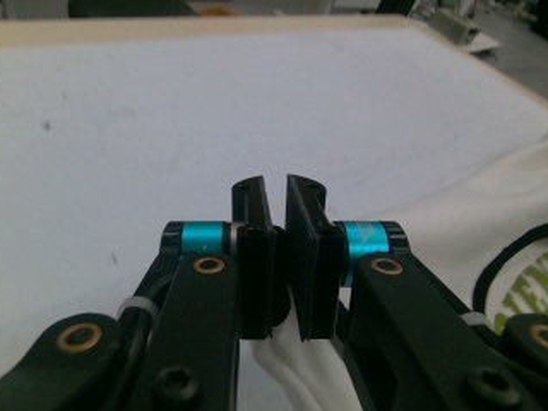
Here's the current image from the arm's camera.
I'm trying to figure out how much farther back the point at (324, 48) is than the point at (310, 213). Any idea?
325mm

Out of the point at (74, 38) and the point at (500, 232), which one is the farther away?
The point at (74, 38)

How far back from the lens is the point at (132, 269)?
161mm

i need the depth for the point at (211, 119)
258mm

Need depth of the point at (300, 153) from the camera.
264mm

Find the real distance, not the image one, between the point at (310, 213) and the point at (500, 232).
193mm

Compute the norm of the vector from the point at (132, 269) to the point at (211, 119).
133mm

